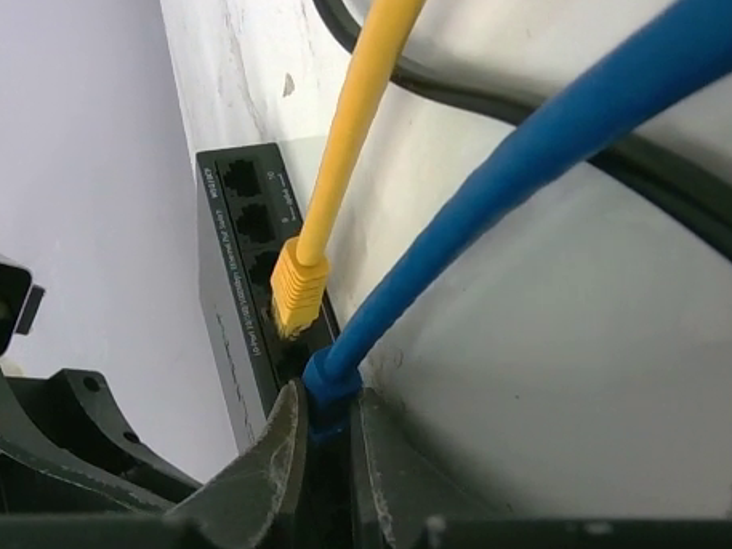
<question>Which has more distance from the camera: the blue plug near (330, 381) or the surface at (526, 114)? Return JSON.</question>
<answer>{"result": "blue plug near (330, 381)"}</answer>
